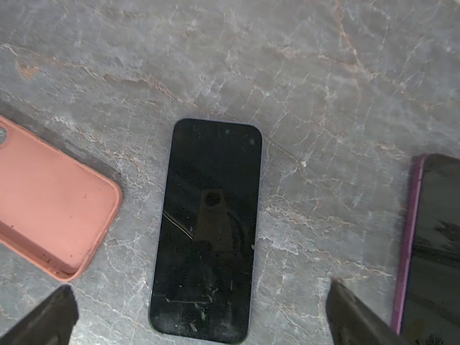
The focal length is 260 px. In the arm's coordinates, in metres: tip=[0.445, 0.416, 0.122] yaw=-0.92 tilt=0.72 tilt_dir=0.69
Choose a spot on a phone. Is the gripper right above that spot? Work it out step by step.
Phone: at (201, 293)
Going straight down, the gripper lands at: (201, 262)
Gap right in the picture ≈ 0.000 m
Gap up in the picture ≈ -0.020 m
Picture right, in the arm's axes = (cos(yaw), sin(yaw)) = (cos(-0.92), sin(-0.92)) = (0.606, -0.796)
Picture up, in the arm's axes = (-sin(yaw), cos(yaw)) = (0.796, 0.606)
Move = gap right × picture right + gap up × picture up = 0.000 × (0.606, -0.796) + (-0.020) × (0.796, 0.606) = (-0.016, -0.012) m
Goal = tip + move = (0.445, 0.416) + (-0.016, -0.012) = (0.429, 0.404) m
Length of the move = √((-0.016)² + (-0.012)²) = 0.02000 m
Lined up (within 0.02 m)? 0.02000 ≥ 0.02, so no
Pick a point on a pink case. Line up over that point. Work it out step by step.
Pink case: at (46, 205)
Going straight down, the gripper lands at: (201, 262)
Gap right in the picture ≈ -0.120 m
Gap up in the picture ≈ 0.039 m
Picture right, in the arm's axes = (cos(yaw), sin(yaw)) = (cos(-0.92), sin(-0.92)) = (0.606, -0.796)
Picture up, in the arm's axes = (-sin(yaw), cos(yaw)) = (0.796, 0.606)
Move = gap right × picture right + gap up × picture up = -0.120 × (0.606, -0.796) + 0.039 × (0.796, 0.606) = (-0.042, 0.119) m
Goal = tip + move = (0.445, 0.416) + (-0.042, 0.119) = (0.403, 0.535) m
Length of the move = √((-0.042)² + 0.119²) = 0.126 m
Lined up before moving (within 0.02 m)? 0.126 ≥ 0.02, so no
